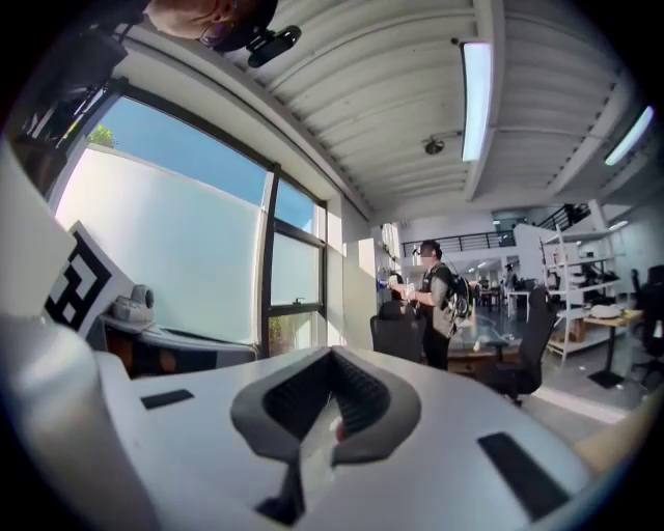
Q1. Report the depth value at point (272, 325).
A1. 1.40 m.

Q2. Report the depth value at point (300, 215).
A2. 1.83 m.

Q3. Report the depth value at point (352, 149).
A3. 1.55 m.

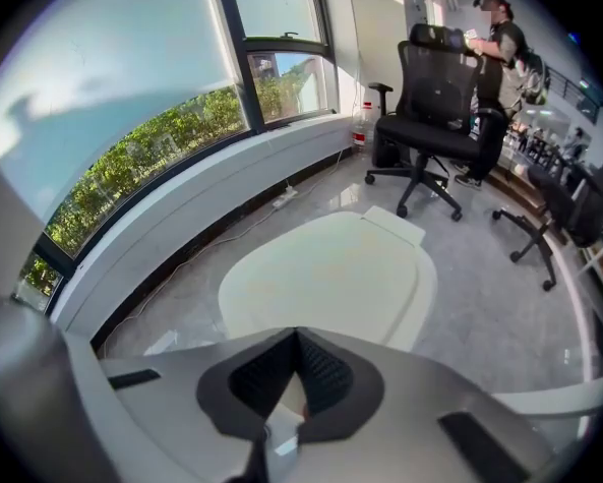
Q4. Report the depth value at point (281, 115).
A4. 1.09 m.

Q5. Report the depth value at point (214, 328).
A5. 0.52 m.

Q6. Report the depth value at point (183, 265).
A6. 0.76 m.

